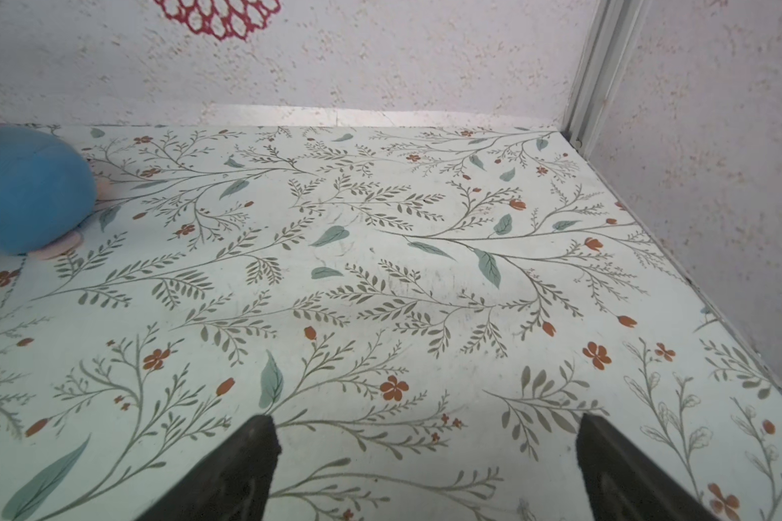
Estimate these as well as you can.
Lining up the fingers on the plush toy means moving them 27 centimeters to the left and 3 centimeters up.
Ignoring sideways offset, the plush toy is ahead of the fingertips along the approach axis by 16 centimeters.
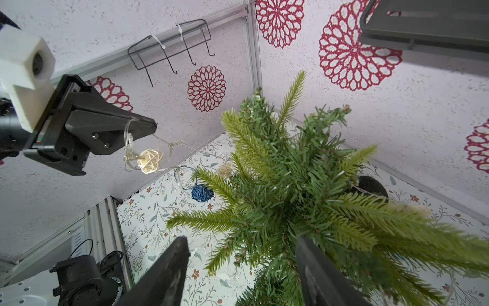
Ignoring sideways offset, the tree is ahead of the fingertips along the approach axis by 8 centimeters.
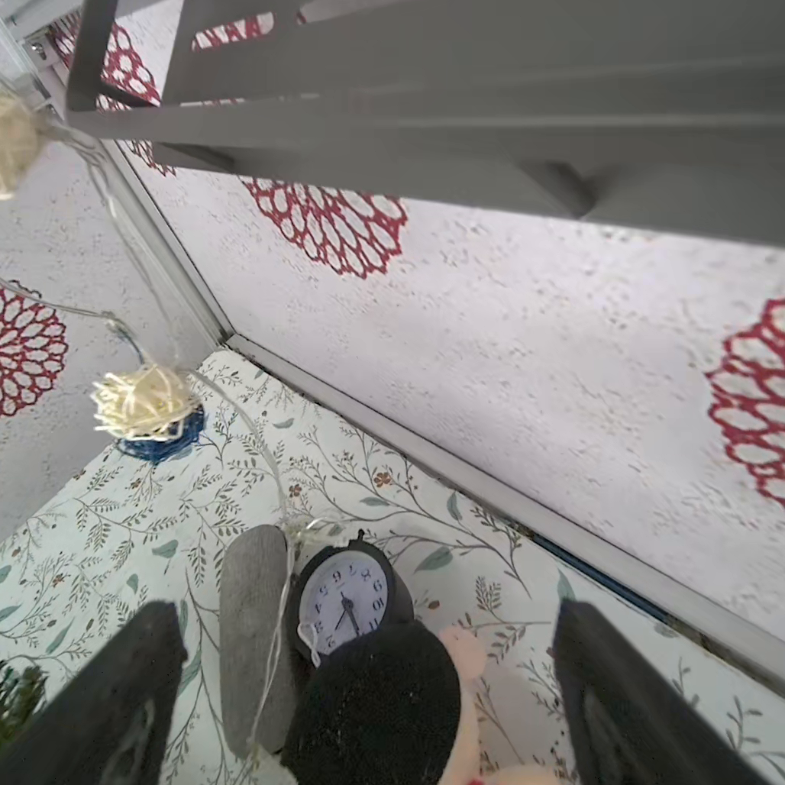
Ignoring sideways offset, the small dark clock is ahead of the fingertips along the approach axis by 21 centimeters.
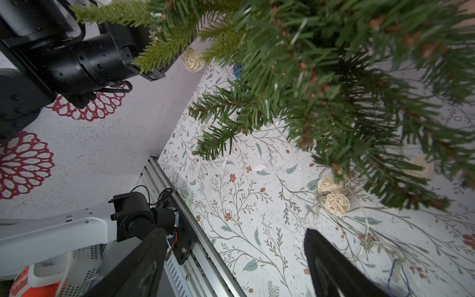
Ignoring sideways offset, the tree is ahead of the fingertips along the approach axis by 3 centimeters.
